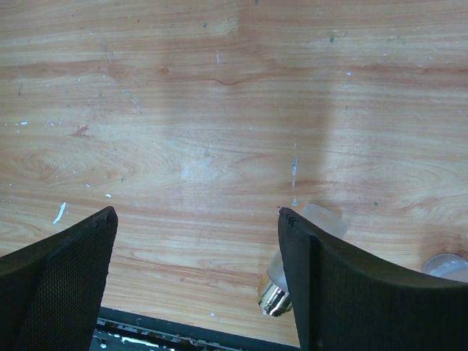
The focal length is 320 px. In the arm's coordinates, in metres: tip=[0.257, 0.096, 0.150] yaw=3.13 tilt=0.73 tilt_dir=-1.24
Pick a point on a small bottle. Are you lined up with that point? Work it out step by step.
Small bottle: pixel (274, 299)
Spot straight below the gripper: (249, 167)
Gap right in the image ≈ 0.028 m
Gap up in the image ≈ -0.106 m
Image right, in the arm's axes = (cos(yaw), sin(yaw)) = (cos(3.13), sin(3.13)) = (-1.000, 0.012)
Image up, in the arm's axes = (-sin(yaw), cos(yaw)) = (-0.012, -1.000)
Move = gap right · image right + gap up · image up = 0.028 · (-1.000, 0.012) + (-0.106) · (-0.012, -1.000) = (-0.027, 0.106) m
Target = tip + move = (0.257, 0.096) + (-0.027, 0.106) = (0.230, 0.202) m
Distance to move = √((-0.027)² + 0.106²) = 0.109 m
Lined up (within 0.02 m)? 0.109 ≥ 0.02, so no
